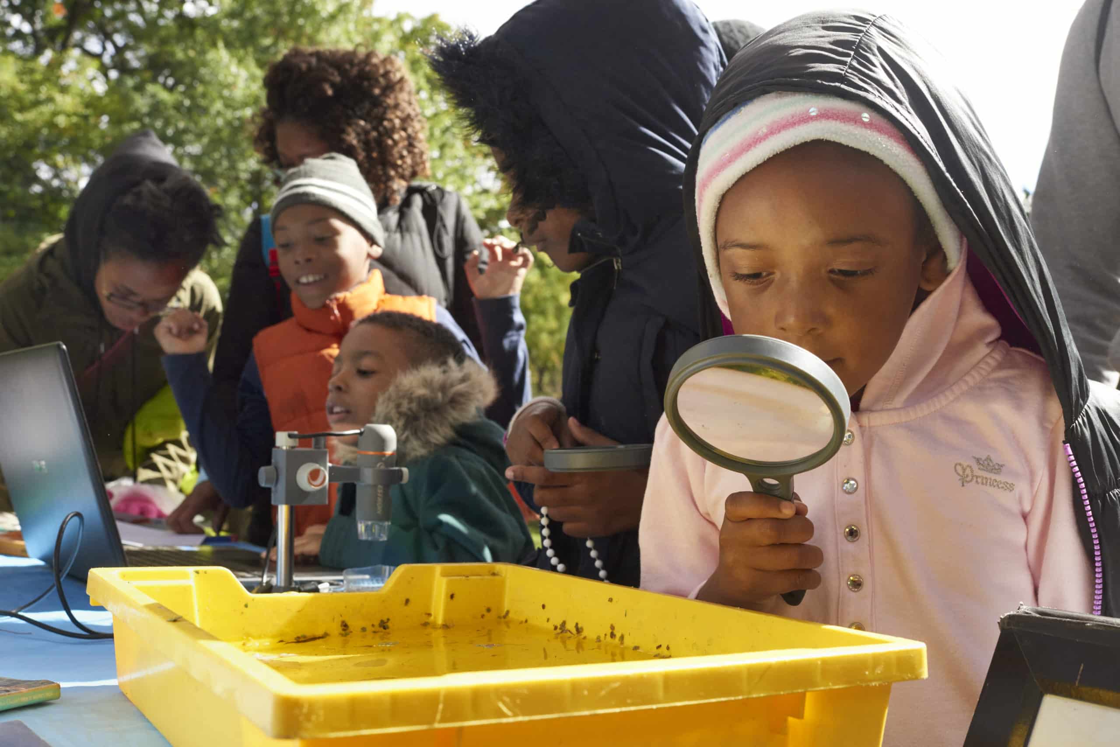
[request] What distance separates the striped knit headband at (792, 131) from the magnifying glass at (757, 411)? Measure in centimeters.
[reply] 20.7 centimeters
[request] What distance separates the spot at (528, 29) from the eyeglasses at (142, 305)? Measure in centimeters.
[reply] 96.5 centimeters
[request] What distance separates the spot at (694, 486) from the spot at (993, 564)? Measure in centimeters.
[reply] 21.6 centimeters
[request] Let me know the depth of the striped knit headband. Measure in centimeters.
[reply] 107.8 centimeters
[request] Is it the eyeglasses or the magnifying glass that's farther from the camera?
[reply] the eyeglasses
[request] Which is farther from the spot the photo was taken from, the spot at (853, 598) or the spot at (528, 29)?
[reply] the spot at (528, 29)
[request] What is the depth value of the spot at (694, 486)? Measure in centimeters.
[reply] 115.7 centimeters
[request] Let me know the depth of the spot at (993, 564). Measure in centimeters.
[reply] 108.6 centimeters
